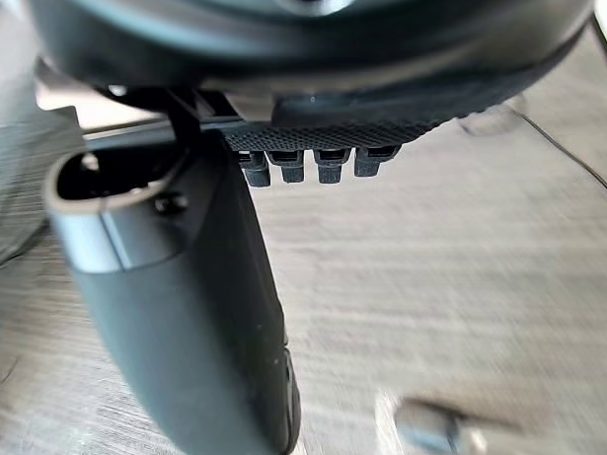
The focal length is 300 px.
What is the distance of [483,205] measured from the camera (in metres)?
0.612

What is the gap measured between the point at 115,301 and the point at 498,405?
61.3 cm

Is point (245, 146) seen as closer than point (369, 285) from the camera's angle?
Yes

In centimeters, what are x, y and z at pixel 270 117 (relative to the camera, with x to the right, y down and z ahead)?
(-0.7, -2.3, 6.4)

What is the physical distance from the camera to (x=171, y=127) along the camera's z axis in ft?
0.174

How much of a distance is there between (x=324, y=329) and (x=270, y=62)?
0.603 metres

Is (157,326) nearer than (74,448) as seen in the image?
Yes

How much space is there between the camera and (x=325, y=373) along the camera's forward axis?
0.570 m

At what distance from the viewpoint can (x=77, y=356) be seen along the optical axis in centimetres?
75.3

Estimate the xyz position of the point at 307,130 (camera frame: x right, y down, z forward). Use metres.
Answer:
(0.001, -0.026, 0.082)

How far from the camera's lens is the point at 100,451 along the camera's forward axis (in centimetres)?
62.8

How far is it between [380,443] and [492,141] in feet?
2.133

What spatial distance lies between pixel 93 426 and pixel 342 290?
2.067ft

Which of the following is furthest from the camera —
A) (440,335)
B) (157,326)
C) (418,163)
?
(418,163)

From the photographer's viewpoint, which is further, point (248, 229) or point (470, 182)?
point (470, 182)

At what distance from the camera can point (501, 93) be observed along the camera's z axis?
0.179 feet

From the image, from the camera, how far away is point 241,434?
0.222ft

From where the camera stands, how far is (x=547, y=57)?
4.9cm

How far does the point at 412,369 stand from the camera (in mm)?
530

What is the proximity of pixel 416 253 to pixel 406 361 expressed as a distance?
0.211m

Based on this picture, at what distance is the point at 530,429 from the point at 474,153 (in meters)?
0.527

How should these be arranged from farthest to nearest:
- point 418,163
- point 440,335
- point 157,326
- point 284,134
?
point 418,163 > point 440,335 > point 284,134 > point 157,326

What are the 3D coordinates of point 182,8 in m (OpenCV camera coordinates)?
(-0.016, -0.030, 0.041)
